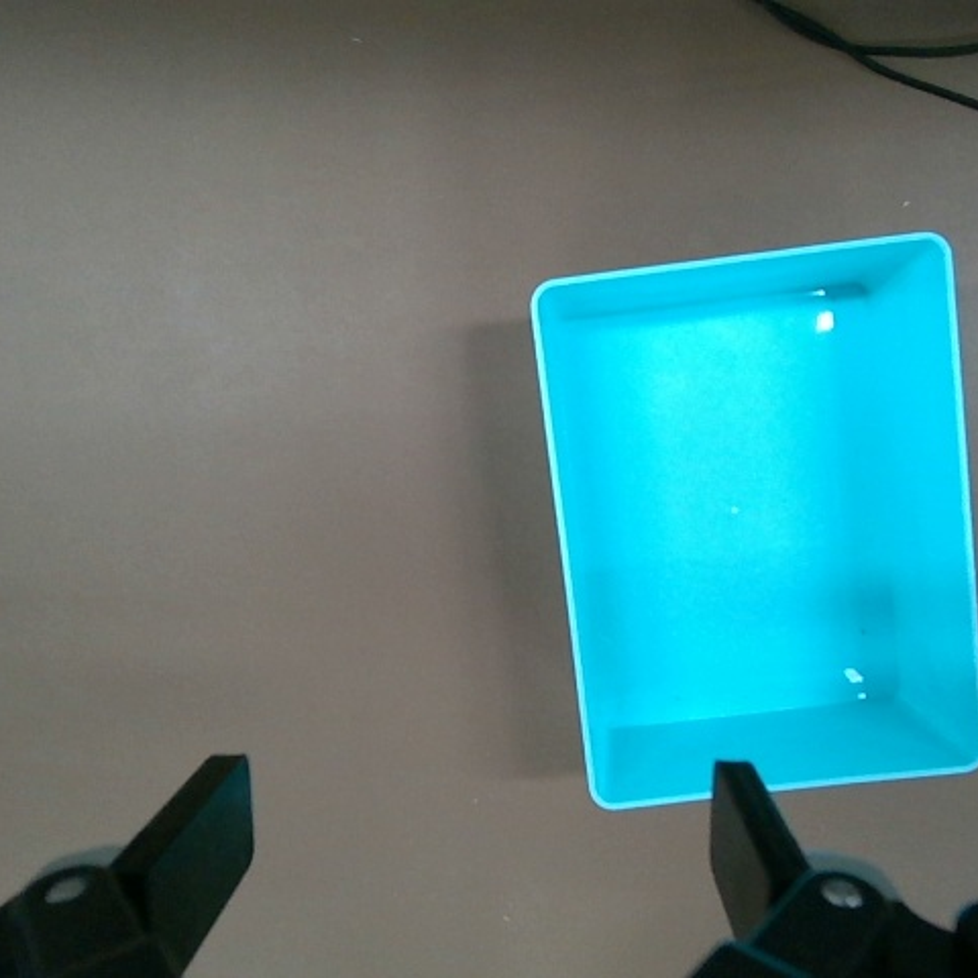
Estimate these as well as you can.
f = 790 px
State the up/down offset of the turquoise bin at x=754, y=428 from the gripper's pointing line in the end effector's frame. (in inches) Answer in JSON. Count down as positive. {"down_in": -2.3}
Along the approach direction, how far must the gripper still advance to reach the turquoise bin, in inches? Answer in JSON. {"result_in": 15.6}
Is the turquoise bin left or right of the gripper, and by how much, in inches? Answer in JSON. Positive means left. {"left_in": -6.5}
